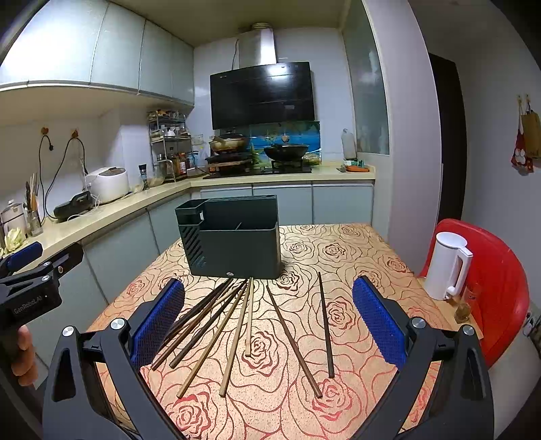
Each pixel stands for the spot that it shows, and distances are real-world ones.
The spot at [183, 325] and the spot at [102, 197] sit about 1097 millimetres from each other.
Looking through the camera, the spot at [402, 253] is about 972 millimetres away.
The spot at [183, 325] and the spot at [277, 285] differ in depth, and the closer of them is the spot at [183, 325].
Comparing the spot at [283, 350] and the spot at [347, 71], the more distant object is the spot at [347, 71].
